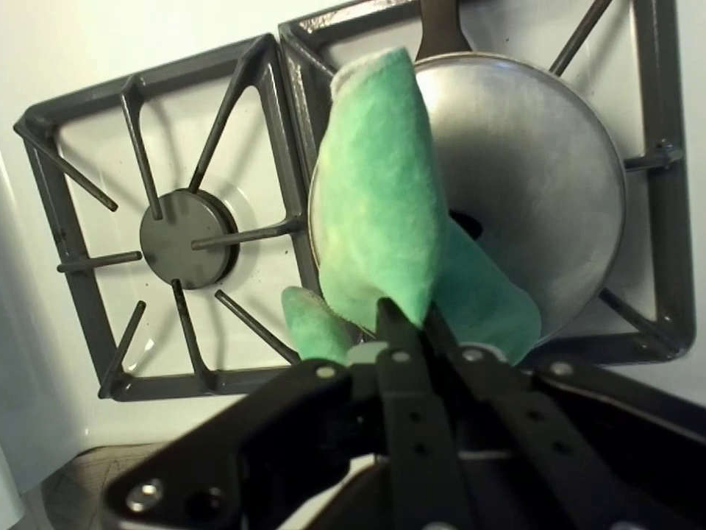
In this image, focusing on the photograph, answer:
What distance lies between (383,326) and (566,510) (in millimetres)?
79

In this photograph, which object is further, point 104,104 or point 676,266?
point 104,104

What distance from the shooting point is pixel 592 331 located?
0.38 metres

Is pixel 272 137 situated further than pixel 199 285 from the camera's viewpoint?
No

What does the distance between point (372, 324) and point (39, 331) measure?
43.5 centimetres

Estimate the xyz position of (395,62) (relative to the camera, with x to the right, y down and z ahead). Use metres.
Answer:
(0.012, -0.058, 0.156)

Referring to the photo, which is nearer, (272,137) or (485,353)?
(485,353)

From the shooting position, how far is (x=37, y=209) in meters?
0.46

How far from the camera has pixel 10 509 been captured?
405 mm

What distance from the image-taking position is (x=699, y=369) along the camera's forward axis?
36.3cm

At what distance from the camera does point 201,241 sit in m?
0.40

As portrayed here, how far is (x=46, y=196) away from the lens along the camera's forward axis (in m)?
0.45

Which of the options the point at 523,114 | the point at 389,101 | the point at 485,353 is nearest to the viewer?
the point at 485,353

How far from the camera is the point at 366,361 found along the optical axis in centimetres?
13.9

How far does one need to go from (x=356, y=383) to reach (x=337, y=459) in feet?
0.06

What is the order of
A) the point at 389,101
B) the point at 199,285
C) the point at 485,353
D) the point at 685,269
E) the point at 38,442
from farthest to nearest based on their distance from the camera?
the point at 38,442, the point at 199,285, the point at 685,269, the point at 389,101, the point at 485,353

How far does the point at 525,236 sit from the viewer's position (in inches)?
10.72

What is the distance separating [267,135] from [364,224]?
0.28 metres

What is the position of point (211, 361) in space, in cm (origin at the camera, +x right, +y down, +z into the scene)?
(-12.5, 8.6, 46.8)

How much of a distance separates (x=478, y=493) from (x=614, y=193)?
0.21m

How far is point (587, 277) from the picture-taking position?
27.2cm

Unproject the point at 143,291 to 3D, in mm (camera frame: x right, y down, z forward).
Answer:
(-189, 24, 472)

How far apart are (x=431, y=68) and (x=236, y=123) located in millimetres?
198
